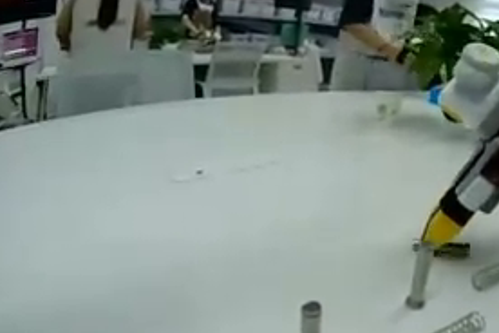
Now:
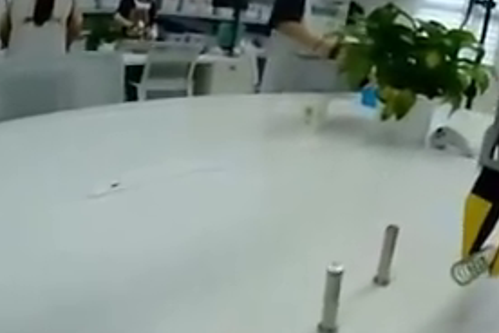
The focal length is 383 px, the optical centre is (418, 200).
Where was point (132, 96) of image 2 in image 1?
[199, 94]
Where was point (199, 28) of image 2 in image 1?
[261, 28]
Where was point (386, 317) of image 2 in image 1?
[464, 296]
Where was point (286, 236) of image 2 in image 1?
[368, 222]
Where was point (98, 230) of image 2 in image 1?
[184, 214]
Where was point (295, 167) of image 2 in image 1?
[371, 161]
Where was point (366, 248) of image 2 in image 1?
hidden
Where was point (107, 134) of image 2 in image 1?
[182, 128]
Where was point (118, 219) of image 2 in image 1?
[203, 204]
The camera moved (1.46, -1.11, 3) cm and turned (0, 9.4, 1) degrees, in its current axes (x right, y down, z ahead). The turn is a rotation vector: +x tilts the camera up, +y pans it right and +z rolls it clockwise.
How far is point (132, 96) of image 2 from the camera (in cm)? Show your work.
Same point in image 1: (199, 94)
Lens distortion: too large to triangulate
Depth ~ 225.1 cm
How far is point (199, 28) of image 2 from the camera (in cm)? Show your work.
Same point in image 1: (261, 28)
Lens distortion: too large to triangulate
Depth ~ 412.5 cm
